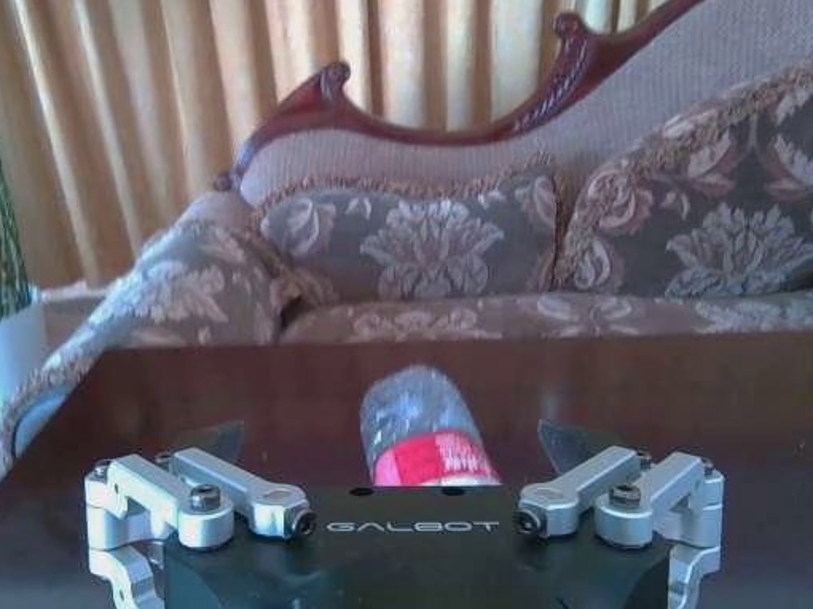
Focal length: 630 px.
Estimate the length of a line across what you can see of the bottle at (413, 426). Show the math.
Physical span ≈ 6.5 cm
Opposite edges: (360, 428), (475, 424)
Span in pixels = √((475 − 360)² + (428 − 424)²) = 115 px
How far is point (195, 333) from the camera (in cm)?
104.1
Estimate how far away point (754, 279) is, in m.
1.322
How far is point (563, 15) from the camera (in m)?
1.490
